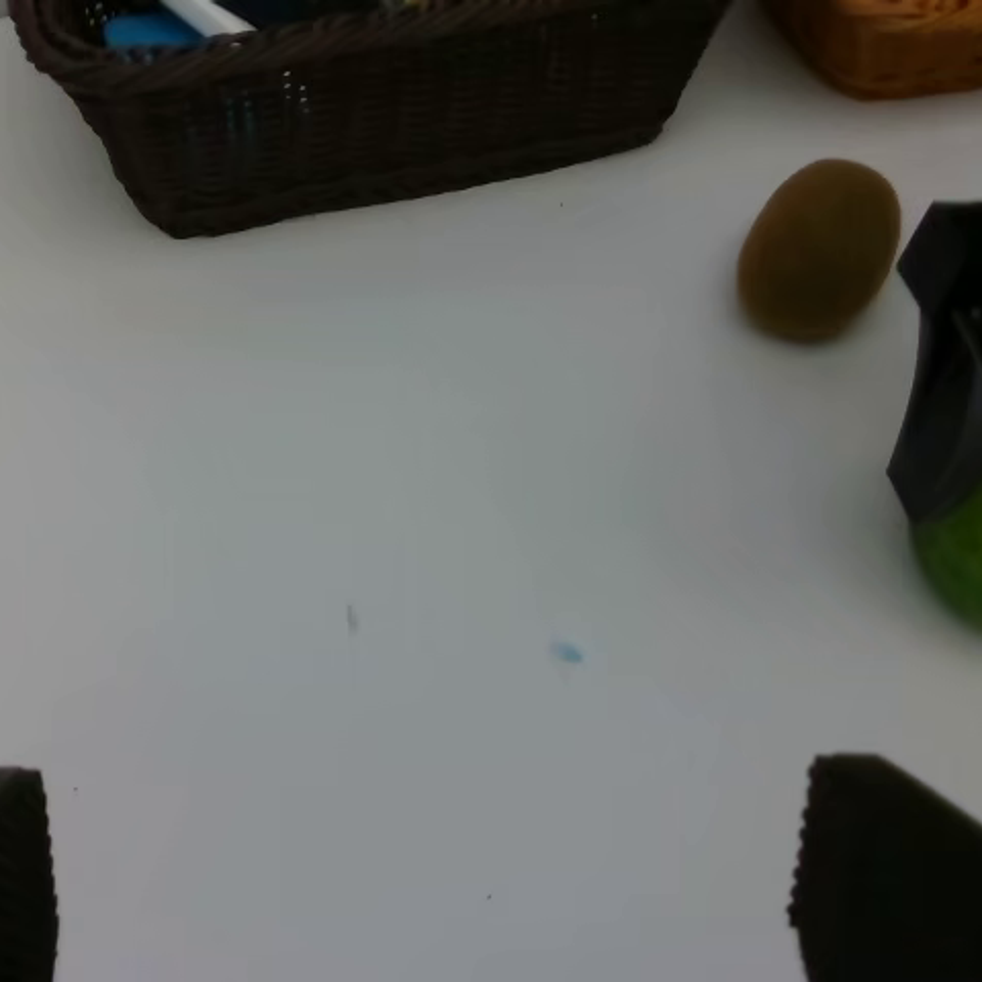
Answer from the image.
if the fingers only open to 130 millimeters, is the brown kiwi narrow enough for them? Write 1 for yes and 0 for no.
1
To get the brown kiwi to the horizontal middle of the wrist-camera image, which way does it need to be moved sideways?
Left.
